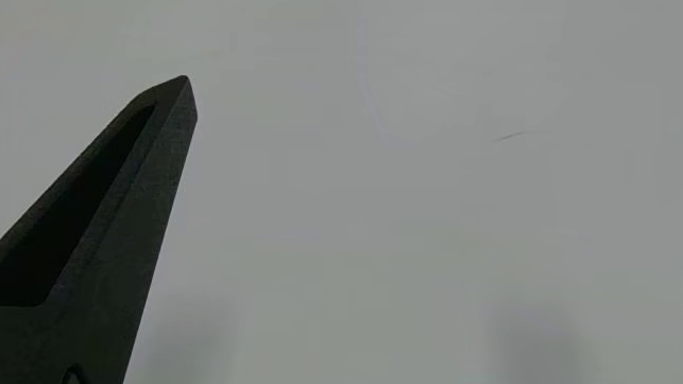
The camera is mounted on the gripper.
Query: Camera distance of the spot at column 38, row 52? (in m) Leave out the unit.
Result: 0.343
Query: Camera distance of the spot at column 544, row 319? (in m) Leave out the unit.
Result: 0.219
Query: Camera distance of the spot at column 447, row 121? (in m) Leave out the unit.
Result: 0.289
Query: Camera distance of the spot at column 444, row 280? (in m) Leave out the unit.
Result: 0.232
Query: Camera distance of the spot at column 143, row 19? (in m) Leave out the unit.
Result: 0.360
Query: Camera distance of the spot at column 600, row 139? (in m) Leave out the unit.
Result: 0.275
